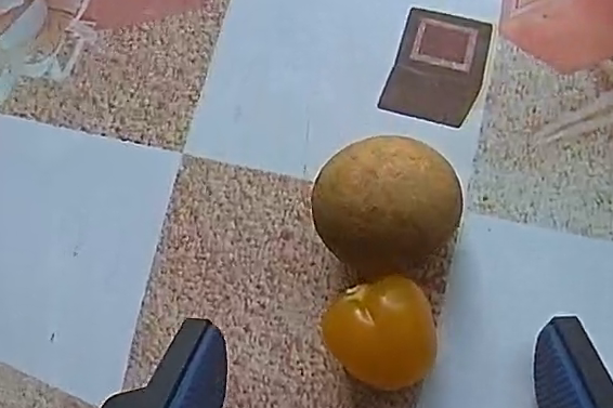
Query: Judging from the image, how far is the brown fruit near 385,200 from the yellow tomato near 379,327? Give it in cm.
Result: Approximately 2.2 cm.
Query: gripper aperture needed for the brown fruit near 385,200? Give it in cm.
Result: Approximately 2.7 cm.
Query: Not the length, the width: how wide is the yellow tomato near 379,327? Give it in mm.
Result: Approximately 19 mm.
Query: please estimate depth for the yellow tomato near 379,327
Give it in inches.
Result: Approximately 4.5 in.
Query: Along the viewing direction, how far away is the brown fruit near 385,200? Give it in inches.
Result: Approximately 4.5 in.
